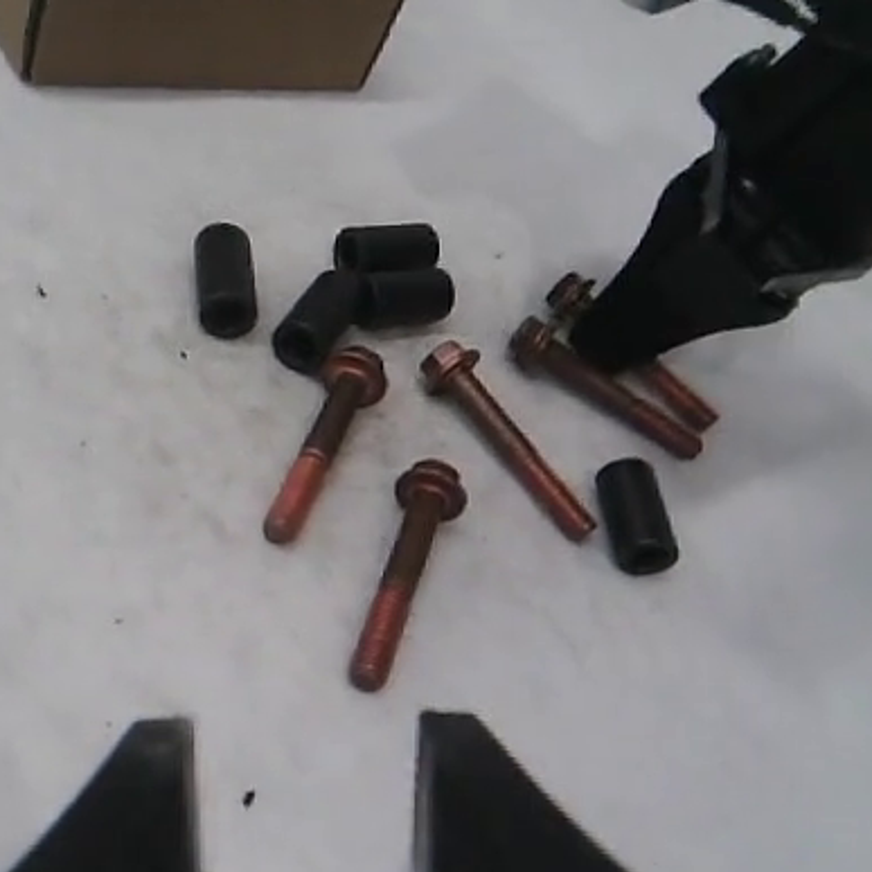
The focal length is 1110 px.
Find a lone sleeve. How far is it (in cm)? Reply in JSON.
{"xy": [636, 514], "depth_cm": 30.7}
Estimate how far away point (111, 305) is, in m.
0.296
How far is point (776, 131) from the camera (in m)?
0.277
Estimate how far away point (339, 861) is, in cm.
22.6
